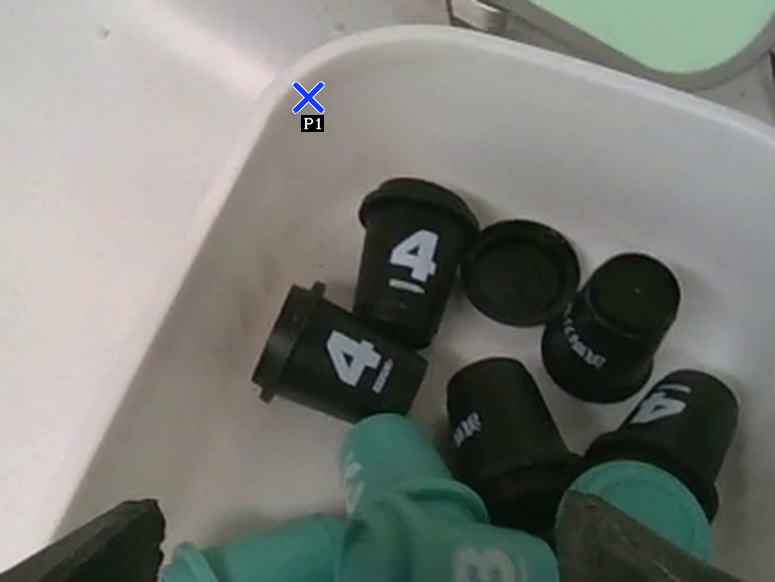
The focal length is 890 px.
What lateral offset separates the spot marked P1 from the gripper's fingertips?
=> 0.008 meters to the left.
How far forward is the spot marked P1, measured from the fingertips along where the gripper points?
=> Approximately 0.130 meters.
